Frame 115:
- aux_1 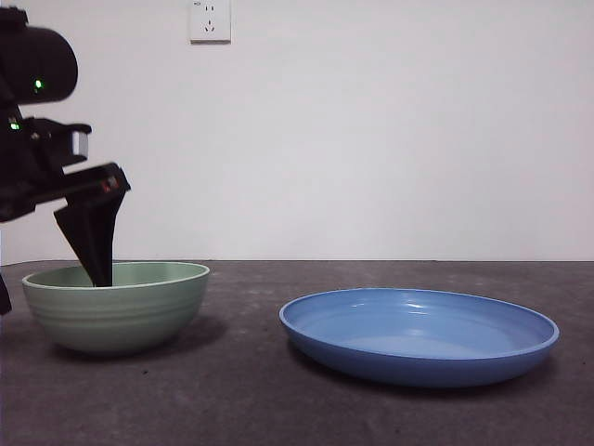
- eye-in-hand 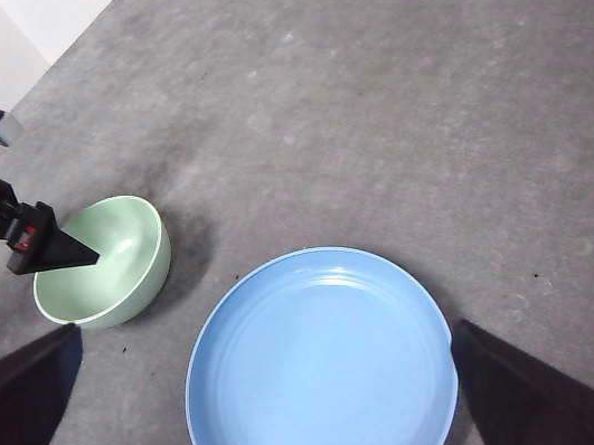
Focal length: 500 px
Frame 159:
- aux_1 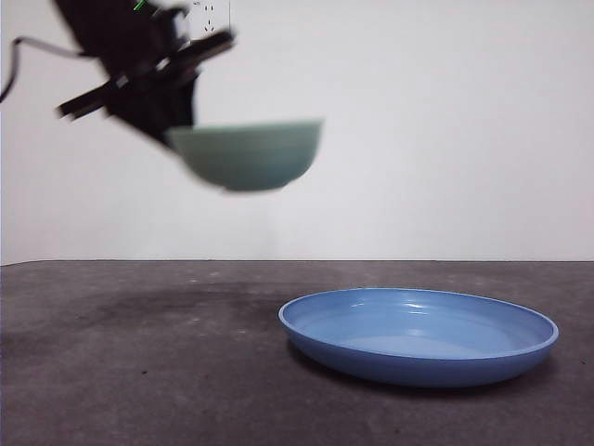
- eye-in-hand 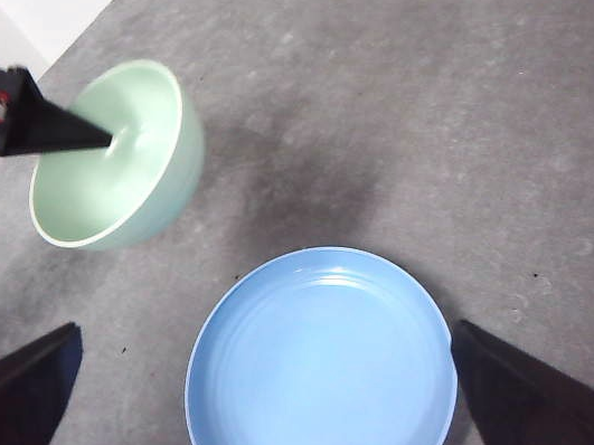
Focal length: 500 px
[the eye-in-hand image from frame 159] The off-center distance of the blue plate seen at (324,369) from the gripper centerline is 1.7 in right.
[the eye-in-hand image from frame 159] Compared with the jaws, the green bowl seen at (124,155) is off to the left.
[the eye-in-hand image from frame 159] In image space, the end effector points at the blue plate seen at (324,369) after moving down.
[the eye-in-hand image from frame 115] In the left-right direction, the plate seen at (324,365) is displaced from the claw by 1.7 in right.
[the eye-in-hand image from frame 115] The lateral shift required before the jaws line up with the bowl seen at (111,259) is 6.4 in left.
